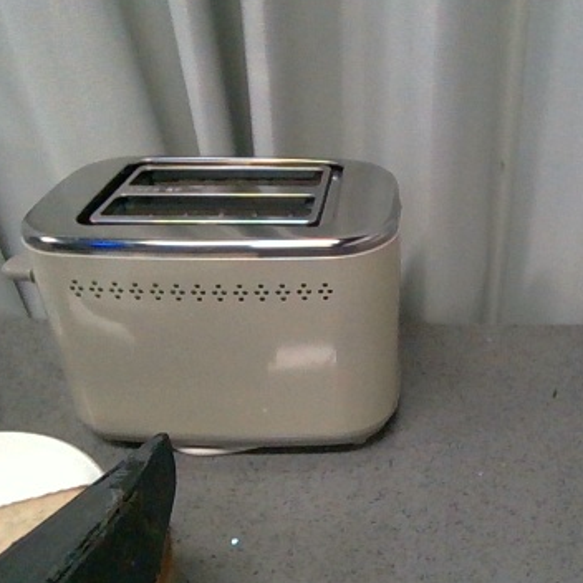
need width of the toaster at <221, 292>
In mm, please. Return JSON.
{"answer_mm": 235}
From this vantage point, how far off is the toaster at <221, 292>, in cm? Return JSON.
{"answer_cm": 41.3}
